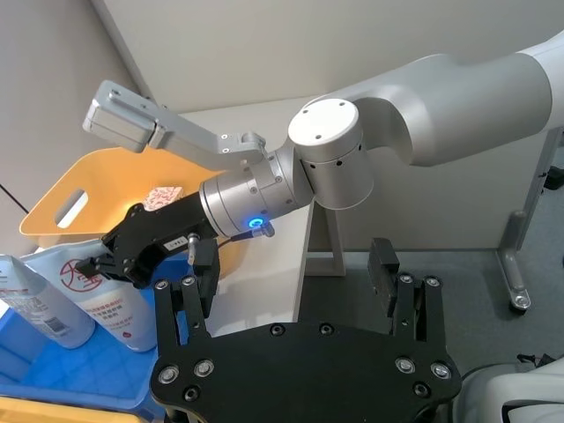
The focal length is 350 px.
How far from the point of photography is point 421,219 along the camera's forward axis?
43.71 inches

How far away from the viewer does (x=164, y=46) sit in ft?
2.634

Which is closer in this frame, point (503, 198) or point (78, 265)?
point (78, 265)

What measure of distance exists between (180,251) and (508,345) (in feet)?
3.695

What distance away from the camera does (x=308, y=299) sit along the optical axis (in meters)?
1.296

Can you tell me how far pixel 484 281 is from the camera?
3.943 ft

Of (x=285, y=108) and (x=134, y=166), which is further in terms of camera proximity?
(x=285, y=108)

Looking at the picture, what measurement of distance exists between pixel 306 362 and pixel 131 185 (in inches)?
21.86

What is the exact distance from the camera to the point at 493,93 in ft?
0.870

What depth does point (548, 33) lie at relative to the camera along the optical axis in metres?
0.695

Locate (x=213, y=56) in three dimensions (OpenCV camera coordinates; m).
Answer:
(-0.158, -0.364, 0.807)

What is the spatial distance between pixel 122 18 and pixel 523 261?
4.772 feet

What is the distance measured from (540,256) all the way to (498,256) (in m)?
0.156

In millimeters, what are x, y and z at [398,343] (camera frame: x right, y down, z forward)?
(40, 45, 118)

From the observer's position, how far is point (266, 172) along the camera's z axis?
27.2 centimetres

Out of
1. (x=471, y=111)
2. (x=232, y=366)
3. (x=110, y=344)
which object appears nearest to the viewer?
(x=232, y=366)

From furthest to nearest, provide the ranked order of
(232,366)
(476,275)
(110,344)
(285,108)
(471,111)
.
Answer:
1. (476,275)
2. (285,108)
3. (110,344)
4. (471,111)
5. (232,366)

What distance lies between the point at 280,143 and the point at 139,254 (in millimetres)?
501

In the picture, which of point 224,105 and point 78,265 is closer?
point 78,265

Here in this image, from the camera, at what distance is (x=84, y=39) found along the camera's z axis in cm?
75.8

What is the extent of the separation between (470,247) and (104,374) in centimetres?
114.8

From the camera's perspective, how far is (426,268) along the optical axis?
1.282 metres

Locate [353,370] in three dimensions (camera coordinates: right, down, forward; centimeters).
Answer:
(2.3, 5.0, 10.9)
